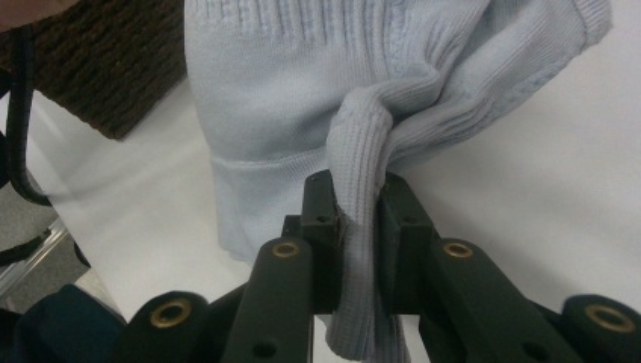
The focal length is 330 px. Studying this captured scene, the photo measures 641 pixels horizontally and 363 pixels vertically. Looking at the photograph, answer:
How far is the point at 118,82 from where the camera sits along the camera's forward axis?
0.908 feet

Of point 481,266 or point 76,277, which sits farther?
point 76,277

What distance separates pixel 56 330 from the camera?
0.283 meters

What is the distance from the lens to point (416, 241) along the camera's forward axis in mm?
74

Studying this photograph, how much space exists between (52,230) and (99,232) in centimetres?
120.3

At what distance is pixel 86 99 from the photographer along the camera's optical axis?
0.876 feet

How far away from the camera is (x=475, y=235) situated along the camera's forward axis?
181 mm

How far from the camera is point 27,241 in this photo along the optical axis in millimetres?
1209

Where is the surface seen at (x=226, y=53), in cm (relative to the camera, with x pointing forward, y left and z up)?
(11.5, 3.3, 4.5)

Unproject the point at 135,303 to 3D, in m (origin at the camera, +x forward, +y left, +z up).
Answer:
(0.230, 0.130, -0.085)

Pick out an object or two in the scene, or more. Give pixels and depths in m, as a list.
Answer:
- knit [362, 204]: 0.086 m

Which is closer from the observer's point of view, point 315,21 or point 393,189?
point 393,189

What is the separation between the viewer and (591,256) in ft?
0.529

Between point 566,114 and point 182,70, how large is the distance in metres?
0.308

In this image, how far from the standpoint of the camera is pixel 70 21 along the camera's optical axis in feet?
0.771

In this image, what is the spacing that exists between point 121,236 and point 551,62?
0.289 metres

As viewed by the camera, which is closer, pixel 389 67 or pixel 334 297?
pixel 334 297

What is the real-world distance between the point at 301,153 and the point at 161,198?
0.183 m
